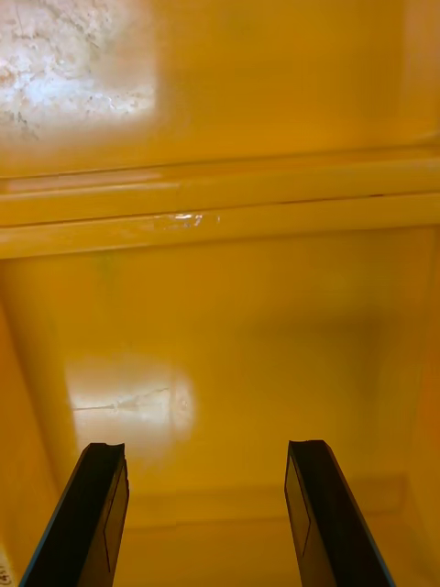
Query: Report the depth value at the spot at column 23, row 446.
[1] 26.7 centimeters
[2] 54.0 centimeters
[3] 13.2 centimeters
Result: 1
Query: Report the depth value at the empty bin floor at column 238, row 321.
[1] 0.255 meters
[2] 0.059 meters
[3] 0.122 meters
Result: 1
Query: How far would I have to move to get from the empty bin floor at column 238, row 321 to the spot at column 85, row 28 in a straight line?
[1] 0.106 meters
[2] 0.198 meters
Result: 2
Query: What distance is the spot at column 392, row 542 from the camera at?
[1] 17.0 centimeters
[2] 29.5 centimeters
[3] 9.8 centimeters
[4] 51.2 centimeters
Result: 2
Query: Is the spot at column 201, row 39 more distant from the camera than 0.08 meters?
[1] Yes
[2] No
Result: 1
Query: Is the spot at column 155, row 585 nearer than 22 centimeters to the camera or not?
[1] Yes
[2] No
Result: 2
